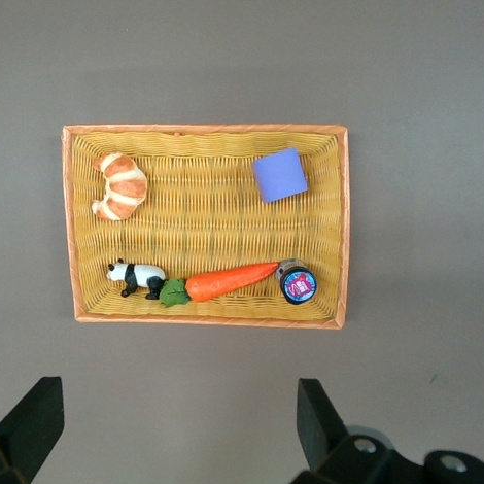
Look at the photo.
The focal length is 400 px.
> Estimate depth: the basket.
0.618 meters.
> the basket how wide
0.277 meters.
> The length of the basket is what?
0.395 meters.
